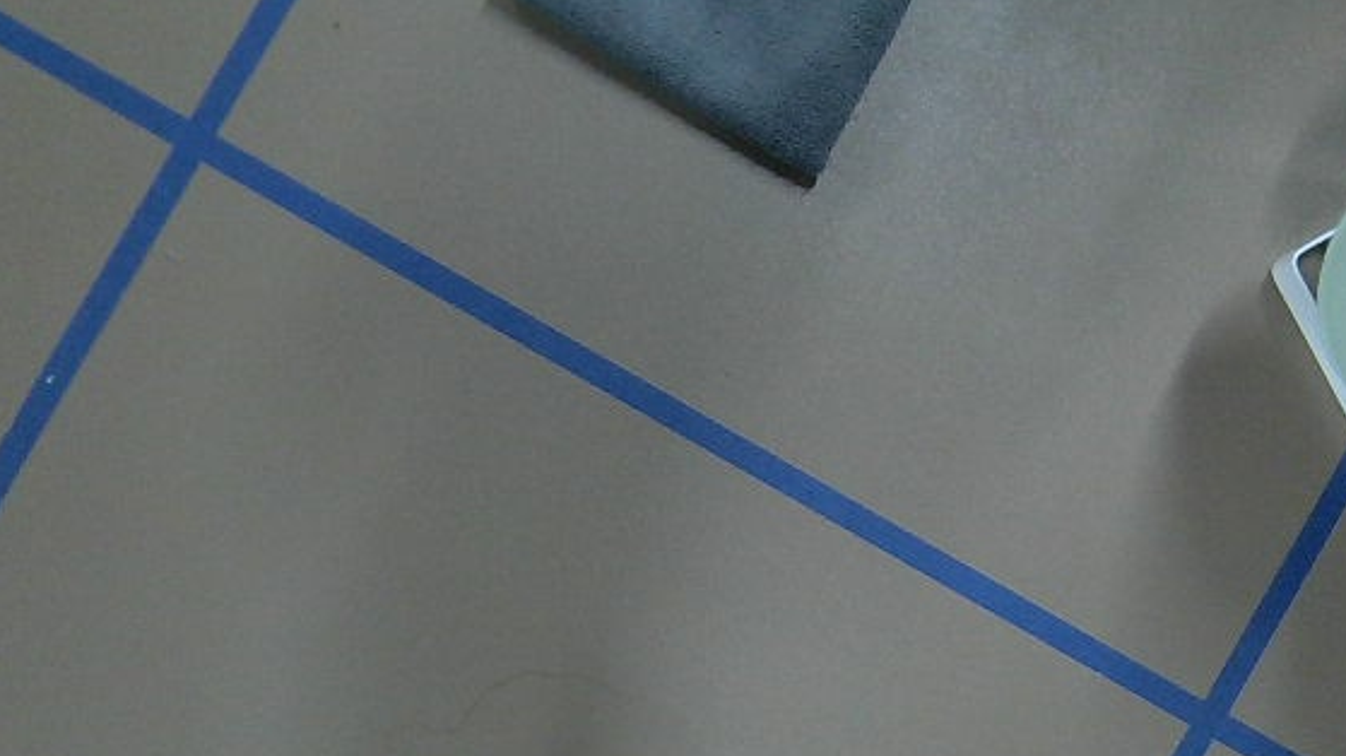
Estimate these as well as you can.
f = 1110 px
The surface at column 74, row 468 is 0 in above the table.
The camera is 15 in above the table.
